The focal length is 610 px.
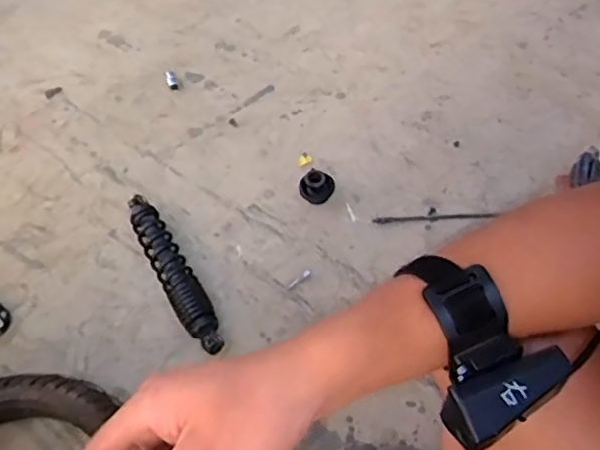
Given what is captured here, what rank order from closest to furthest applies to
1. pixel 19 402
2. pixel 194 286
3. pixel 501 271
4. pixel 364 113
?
pixel 501 271 → pixel 19 402 → pixel 194 286 → pixel 364 113

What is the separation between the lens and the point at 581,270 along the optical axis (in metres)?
0.327

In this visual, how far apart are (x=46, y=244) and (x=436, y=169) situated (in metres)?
0.615

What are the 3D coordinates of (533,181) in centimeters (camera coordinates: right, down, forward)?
(37.0, -6.9, 94.9)

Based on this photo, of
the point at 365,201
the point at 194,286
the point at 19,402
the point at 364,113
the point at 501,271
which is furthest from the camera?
the point at 364,113

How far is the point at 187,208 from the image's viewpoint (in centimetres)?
96.6

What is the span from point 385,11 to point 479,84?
0.262m

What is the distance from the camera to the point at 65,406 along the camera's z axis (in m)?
0.753

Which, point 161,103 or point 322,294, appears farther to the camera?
point 161,103

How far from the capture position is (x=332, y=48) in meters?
1.160

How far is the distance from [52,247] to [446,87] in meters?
0.705

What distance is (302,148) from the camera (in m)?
1.009

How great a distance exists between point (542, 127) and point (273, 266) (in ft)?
1.667

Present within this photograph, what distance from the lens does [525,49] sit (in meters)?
1.109

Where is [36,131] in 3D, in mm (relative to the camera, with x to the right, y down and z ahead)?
(-455, -161, 1091)

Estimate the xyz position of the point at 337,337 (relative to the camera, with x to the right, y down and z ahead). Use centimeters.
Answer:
(1.9, 5.5, 29.8)

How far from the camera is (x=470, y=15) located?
1.179 meters

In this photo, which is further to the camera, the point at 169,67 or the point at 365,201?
the point at 169,67

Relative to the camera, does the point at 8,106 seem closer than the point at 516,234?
No

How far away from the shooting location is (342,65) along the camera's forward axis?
1.121 m

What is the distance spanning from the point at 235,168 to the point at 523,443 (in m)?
0.729

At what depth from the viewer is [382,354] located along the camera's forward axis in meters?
0.302

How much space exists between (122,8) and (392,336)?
113.3 centimetres
